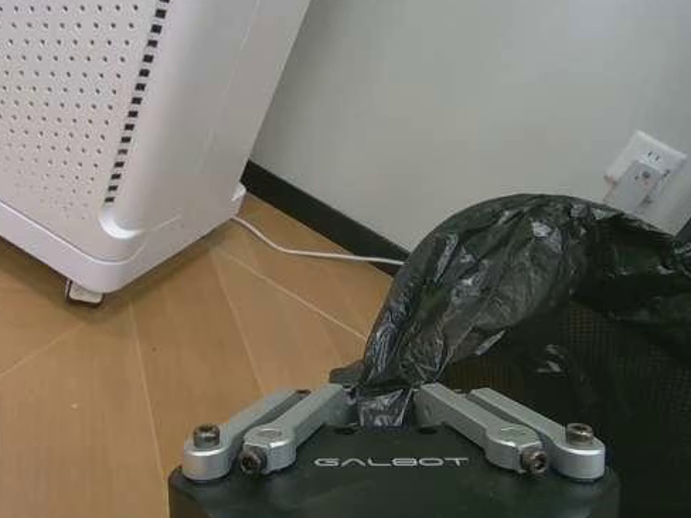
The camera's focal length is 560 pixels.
Which one's further back, the spot at pixel 509,61 or the spot at pixel 167,304? Reply in plain English.
The farther one is the spot at pixel 509,61.
Depth-wise, how much farther is the spot at pixel 560,163 than the spot at pixel 123,323? Reply in plain English.
Close to 231 millimetres.
What depth would a depth sensor at the camera report for the spot at pixel 432,108? Reply in plain English.
Depth: 941 millimetres.
